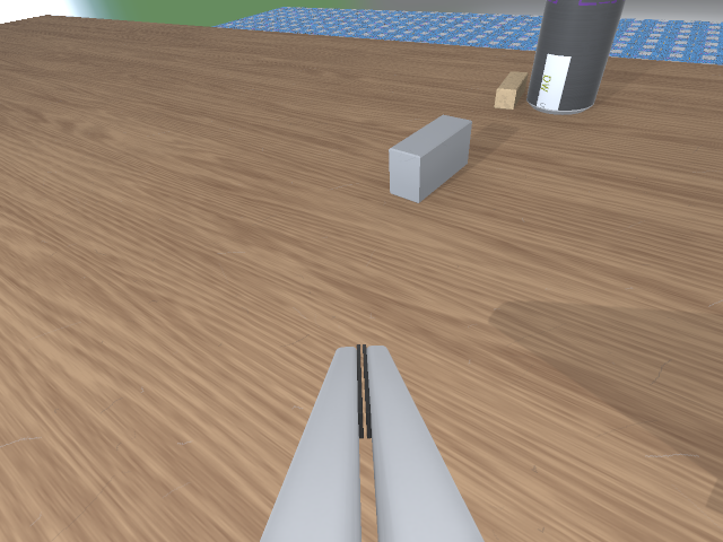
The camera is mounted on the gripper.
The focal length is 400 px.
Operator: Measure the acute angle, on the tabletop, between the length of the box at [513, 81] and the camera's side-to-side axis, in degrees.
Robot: About 62°
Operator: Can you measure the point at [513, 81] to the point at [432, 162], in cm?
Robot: About 17.4 centimeters
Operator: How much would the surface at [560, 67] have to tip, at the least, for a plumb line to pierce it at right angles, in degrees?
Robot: About 90°
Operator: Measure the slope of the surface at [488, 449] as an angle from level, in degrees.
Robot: About 0°
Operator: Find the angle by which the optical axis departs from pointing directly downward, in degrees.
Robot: About 48°
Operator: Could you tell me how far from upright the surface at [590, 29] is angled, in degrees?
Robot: About 0°
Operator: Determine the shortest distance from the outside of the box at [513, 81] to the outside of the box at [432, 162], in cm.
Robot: About 10.3 centimeters
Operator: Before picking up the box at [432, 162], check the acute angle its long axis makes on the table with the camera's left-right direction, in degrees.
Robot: About 50°
